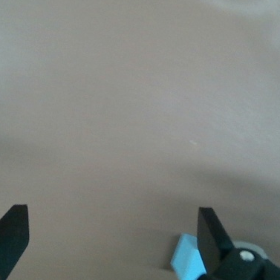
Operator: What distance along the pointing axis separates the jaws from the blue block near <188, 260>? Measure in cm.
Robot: 27.2 centimeters
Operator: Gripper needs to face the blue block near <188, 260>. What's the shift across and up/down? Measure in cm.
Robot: 9.9 centimeters right, then 19.2 centimeters down
